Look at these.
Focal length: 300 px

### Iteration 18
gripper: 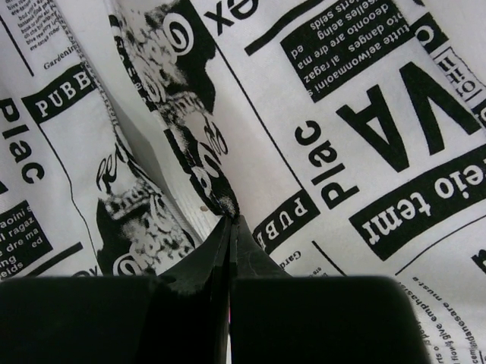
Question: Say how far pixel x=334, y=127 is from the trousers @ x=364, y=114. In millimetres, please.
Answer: ~18 millimeters

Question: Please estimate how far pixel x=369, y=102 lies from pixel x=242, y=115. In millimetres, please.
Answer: approx 73 millimeters

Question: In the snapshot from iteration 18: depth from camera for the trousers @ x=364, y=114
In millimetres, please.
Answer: I'd say 169 millimeters.


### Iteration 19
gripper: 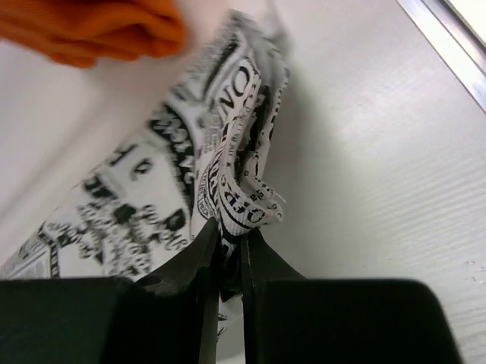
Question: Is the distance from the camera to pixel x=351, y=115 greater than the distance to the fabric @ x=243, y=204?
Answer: Yes.

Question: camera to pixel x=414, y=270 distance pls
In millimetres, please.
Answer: Roughly 181 millimeters from the viewpoint.

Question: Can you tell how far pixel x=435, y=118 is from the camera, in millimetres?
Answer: Approximately 179 millimeters.


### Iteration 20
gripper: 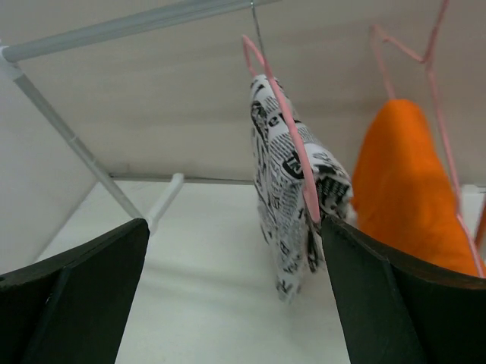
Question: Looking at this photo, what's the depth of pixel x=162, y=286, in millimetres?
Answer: Around 660 millimeters.

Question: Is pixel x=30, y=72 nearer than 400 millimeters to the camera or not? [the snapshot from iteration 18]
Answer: Yes.

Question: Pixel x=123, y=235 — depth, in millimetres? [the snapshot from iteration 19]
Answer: 295 millimeters.

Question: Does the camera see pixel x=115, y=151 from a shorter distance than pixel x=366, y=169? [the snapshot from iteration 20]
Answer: No.

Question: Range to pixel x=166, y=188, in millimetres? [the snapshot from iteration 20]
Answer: Around 855 millimeters.

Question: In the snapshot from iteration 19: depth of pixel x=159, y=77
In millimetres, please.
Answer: Maybe 302 millimeters.

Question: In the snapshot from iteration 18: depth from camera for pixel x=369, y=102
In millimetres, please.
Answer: Its depth is about 168 millimeters.

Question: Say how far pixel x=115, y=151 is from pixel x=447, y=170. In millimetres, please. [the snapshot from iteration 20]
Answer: I'd say 890 millimeters.

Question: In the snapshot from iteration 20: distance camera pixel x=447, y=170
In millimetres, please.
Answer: I'd estimate 621 millimeters.

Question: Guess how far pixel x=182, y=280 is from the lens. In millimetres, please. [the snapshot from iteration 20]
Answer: Depth: 658 millimeters.

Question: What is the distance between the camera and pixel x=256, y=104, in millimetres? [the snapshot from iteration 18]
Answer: It's roughly 176 millimeters from the lens.

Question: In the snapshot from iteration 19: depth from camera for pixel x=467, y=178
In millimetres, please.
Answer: About 170 millimeters from the camera.

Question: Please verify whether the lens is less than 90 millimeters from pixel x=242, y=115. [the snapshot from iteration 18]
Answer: No.

